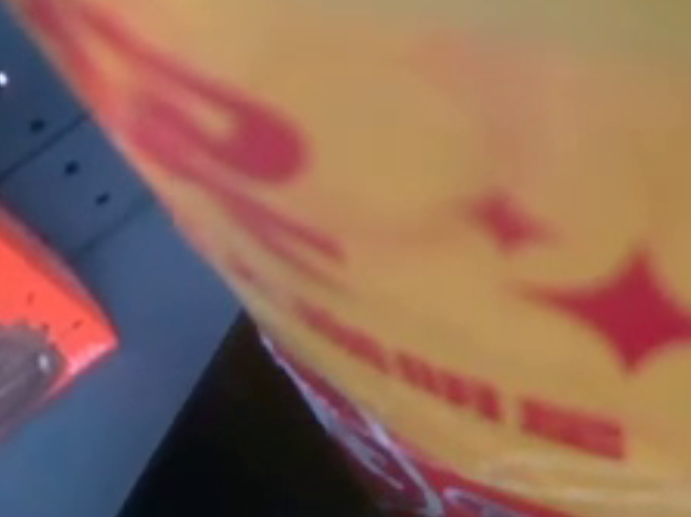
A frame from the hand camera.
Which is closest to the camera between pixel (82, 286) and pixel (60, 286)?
Pixel (60, 286) is nearer the lens.
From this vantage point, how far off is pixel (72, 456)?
I'd say 35.9cm.
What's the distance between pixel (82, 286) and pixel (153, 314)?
Somewhere around 2.8cm.
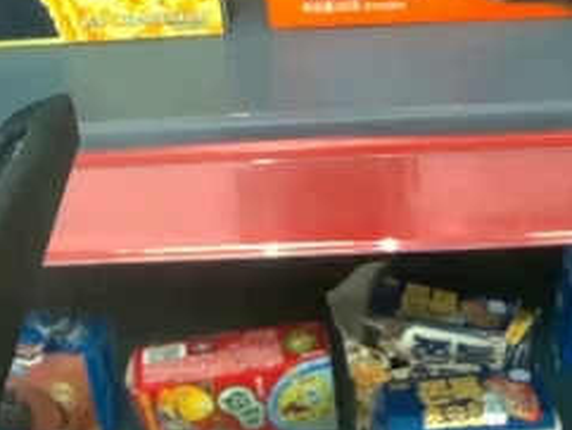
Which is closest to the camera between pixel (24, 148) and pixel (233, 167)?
Pixel (24, 148) is nearer the lens.
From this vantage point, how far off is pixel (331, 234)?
I'd say 27.0cm.
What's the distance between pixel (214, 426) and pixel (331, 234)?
Somewhere around 33.1cm.
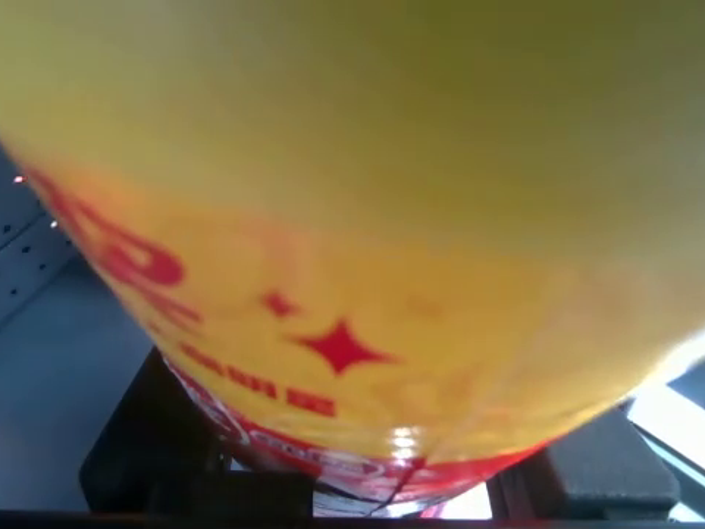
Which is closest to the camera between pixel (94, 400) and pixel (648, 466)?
Pixel (648, 466) is nearer the lens.
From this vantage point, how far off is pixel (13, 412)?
I'd say 27.9cm.
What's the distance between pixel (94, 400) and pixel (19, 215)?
Somewhere around 12.5cm.
